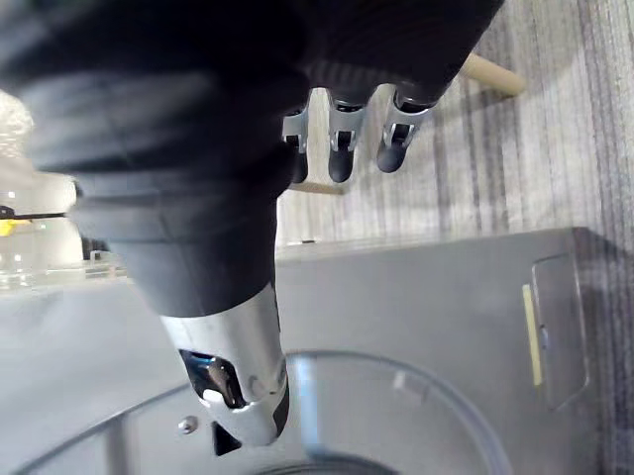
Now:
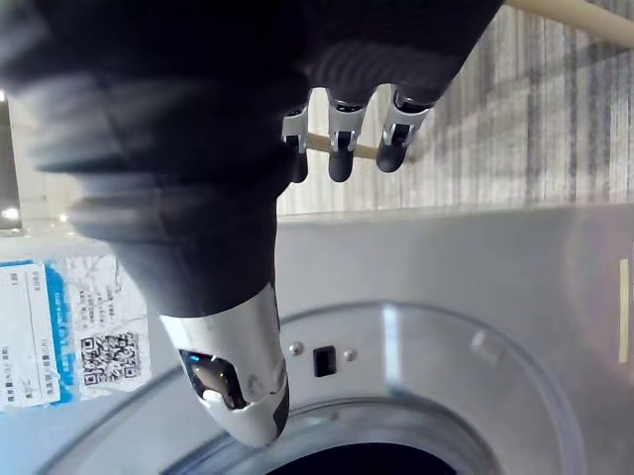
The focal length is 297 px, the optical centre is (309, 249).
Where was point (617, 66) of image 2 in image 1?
[504, 110]
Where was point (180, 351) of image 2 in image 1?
on the gripper
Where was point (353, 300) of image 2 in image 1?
hidden
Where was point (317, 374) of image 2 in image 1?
[218, 452]
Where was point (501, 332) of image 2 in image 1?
[421, 369]
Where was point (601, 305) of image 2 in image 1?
[510, 329]
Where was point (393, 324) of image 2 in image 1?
[308, 377]
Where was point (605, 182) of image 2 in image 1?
[504, 212]
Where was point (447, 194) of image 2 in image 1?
[373, 224]
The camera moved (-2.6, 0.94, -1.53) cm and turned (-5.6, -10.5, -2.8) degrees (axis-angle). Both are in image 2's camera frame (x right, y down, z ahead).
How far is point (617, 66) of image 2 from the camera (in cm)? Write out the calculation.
Match in image 1: (504, 110)
Lens distortion: too large to triangulate
Depth by eye ≈ 34.6 cm
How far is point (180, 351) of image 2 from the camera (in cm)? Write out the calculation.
Match in image 1: it moves with the camera, so can't triangulate
Depth by eye ≈ 5.7 cm
